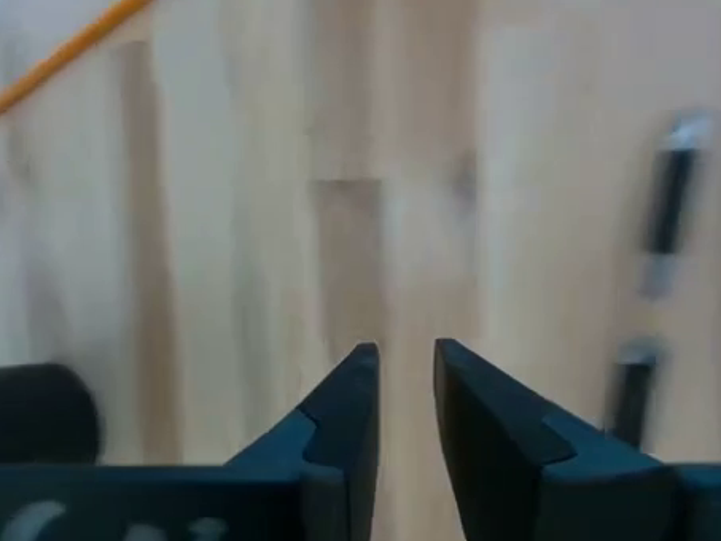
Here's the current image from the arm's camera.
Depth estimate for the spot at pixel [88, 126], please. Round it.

About 0.31 m from the camera.

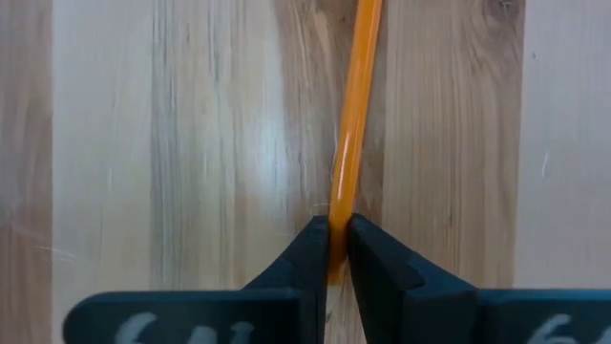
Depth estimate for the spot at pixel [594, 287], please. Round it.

About 0.09 m from the camera.

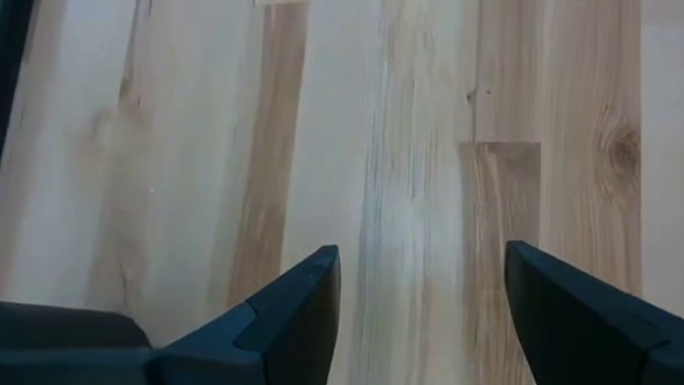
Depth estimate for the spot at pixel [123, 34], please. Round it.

About 0.31 m from the camera.

